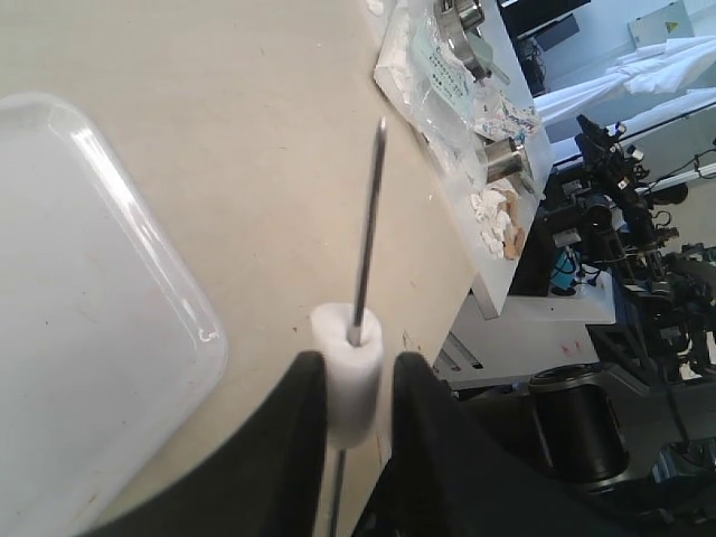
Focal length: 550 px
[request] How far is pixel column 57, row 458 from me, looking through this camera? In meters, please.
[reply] 0.254 m
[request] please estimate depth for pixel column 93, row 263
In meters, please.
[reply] 0.302 m
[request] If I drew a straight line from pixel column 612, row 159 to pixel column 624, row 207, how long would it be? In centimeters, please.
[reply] 12.2 cm
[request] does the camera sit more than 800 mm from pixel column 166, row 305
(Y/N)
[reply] N
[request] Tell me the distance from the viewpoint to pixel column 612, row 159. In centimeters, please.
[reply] 135.8 cm
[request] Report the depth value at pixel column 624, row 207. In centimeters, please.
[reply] 133.8 cm
